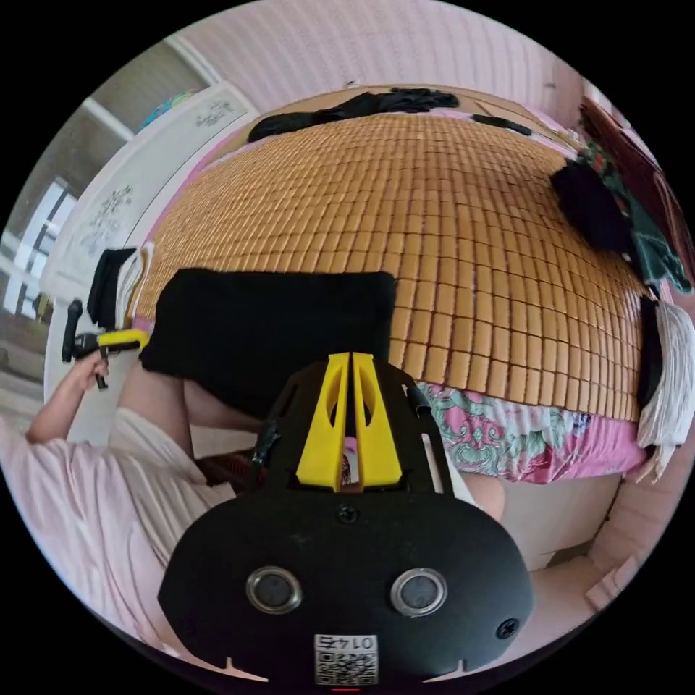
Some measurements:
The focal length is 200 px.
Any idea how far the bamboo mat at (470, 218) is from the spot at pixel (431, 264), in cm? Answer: 12.1 centimetres
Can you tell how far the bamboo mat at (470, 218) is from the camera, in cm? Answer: 23.6 centimetres
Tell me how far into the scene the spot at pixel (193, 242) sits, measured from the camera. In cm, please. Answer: 42.0 centimetres
